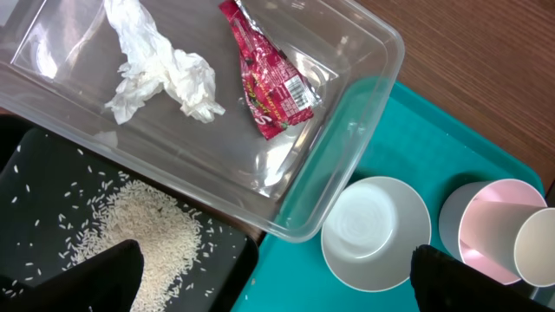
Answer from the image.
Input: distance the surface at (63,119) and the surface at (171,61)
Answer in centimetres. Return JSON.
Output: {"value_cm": 11.9}
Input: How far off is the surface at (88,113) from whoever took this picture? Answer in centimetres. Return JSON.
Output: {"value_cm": 28.1}
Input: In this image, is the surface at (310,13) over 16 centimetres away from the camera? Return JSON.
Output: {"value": true}
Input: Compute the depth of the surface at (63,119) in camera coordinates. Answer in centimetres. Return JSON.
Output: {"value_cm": 25.8}
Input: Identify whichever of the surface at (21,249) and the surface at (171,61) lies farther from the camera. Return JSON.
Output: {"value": "surface at (21,249)"}
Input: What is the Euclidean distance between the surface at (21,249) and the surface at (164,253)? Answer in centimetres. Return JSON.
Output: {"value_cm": 13.8}
